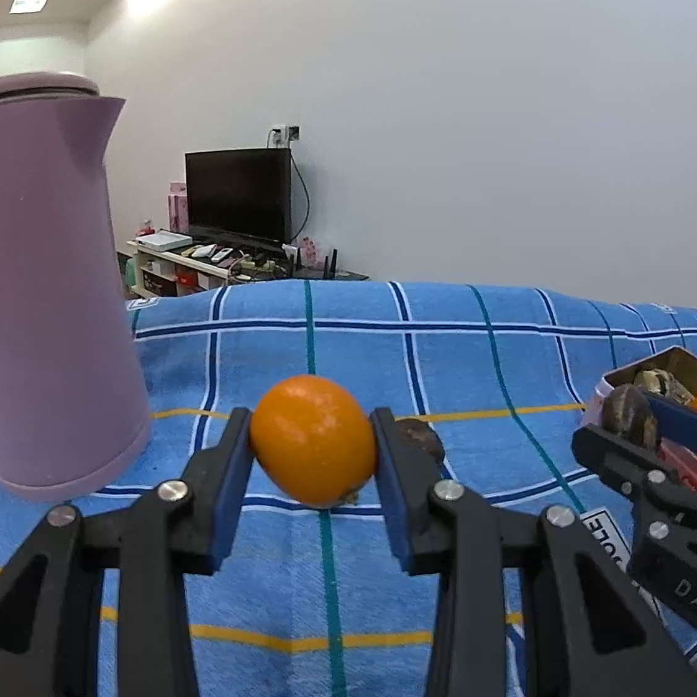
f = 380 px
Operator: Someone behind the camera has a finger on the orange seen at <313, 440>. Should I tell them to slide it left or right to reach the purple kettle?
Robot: left
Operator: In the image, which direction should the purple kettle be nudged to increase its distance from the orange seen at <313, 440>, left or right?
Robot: left
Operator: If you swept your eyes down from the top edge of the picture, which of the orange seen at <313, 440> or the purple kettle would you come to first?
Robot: the purple kettle
